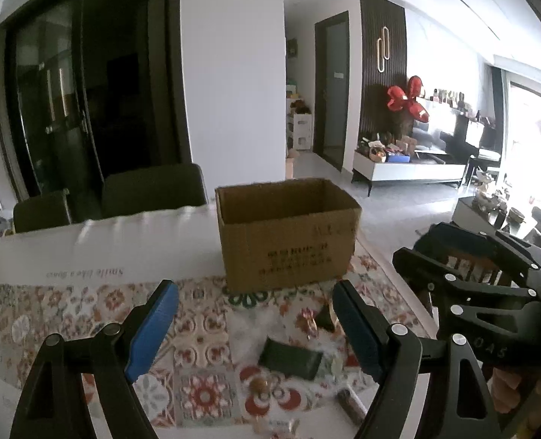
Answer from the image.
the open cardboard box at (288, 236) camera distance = 35.0 cm
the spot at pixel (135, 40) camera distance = 95.4 cm
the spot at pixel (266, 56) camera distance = 109.9 cm
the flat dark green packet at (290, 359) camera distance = 29.1 cm
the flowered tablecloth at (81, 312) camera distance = 32.3 cm
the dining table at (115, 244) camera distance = 50.9 cm
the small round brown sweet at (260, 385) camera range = 25.3 cm
